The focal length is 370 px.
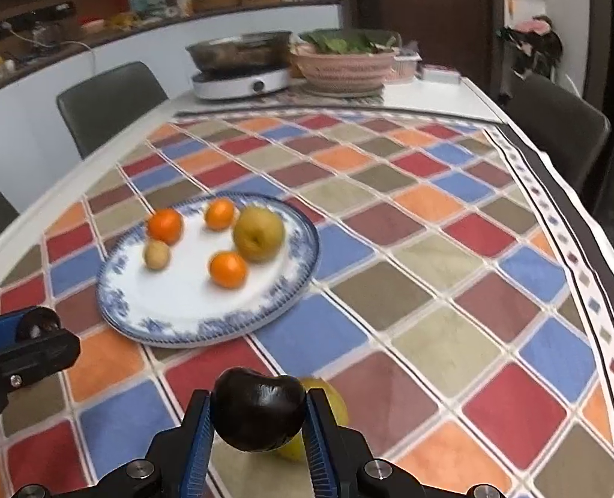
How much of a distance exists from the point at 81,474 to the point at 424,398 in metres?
0.241

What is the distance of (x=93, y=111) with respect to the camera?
83.9 centimetres

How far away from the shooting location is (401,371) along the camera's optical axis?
24.6 cm

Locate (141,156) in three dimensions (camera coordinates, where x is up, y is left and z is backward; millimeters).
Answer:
(173, 286, -599)

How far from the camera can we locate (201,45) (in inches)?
31.32

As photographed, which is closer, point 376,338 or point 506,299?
point 376,338

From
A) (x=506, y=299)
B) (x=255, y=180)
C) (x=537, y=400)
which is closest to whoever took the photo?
(x=537, y=400)

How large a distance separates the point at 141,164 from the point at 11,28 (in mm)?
1369

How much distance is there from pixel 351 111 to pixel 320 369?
1.910ft

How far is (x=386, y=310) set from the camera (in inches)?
11.51

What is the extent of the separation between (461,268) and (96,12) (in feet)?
7.402

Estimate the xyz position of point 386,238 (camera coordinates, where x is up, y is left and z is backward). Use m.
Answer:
(0.012, -0.080, -0.367)

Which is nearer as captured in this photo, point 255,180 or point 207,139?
point 255,180

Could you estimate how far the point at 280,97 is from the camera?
819 millimetres

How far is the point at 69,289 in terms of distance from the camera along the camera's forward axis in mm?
331

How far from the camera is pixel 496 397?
22.3cm

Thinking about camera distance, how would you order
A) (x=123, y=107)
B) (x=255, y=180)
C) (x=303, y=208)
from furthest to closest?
(x=123, y=107)
(x=255, y=180)
(x=303, y=208)

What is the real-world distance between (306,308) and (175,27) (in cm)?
199.9

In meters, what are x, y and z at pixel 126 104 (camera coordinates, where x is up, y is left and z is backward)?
(0.439, 0.502, -0.927)

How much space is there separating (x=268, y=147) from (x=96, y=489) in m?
0.554

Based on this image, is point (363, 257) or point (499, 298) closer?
point (499, 298)

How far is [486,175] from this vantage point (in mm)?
481

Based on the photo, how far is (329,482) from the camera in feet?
0.233
